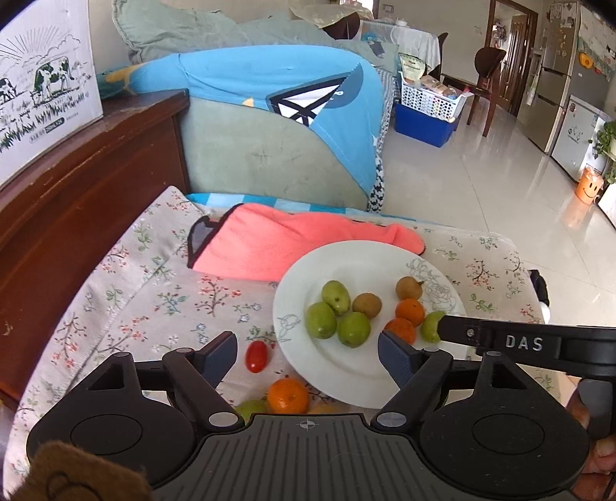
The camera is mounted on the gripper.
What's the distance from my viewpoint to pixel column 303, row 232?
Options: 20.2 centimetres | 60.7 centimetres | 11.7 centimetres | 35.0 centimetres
35.0 centimetres
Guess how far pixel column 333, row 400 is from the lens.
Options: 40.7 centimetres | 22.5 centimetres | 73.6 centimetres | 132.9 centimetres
22.5 centimetres
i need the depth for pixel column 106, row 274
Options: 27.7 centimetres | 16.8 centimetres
27.7 centimetres
